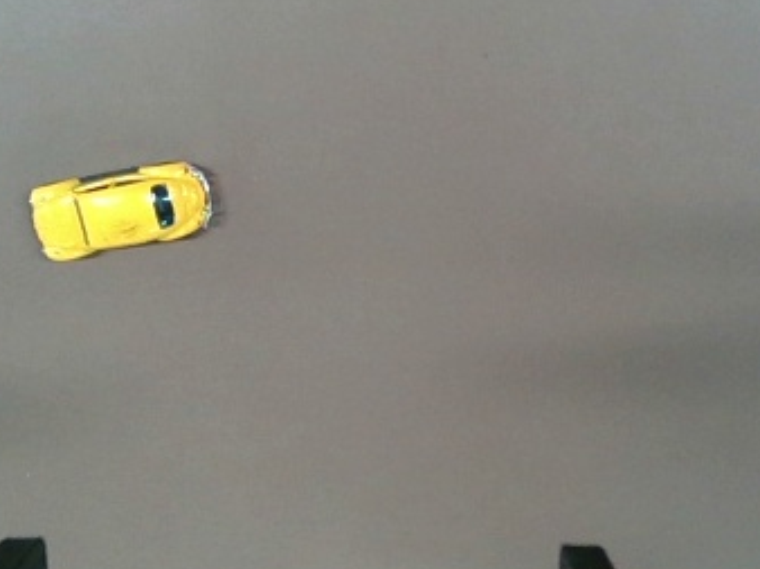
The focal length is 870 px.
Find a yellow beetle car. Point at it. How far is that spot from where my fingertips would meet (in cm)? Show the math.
Where the fingertips would meet: at (310, 563), depth ≈ 16.4 cm
Yellow beetle car: at (149, 203), depth ≈ 50.1 cm
Ahead = object depth - fingertip depth = 50.1 - 16.4 = 33.7 cm
Right of the fingertips ≈ -11.5 cm
Down from the fingertips ≈ -8.4 cm
Straight-line distance = sqrt(ahead^2 + right^2 + down^2) = sqrt(33.7^2 + (-11.5)^2 + (-8.4)^2) = 36.6 cm
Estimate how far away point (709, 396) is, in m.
0.56
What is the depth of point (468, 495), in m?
0.58
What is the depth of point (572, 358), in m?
0.55
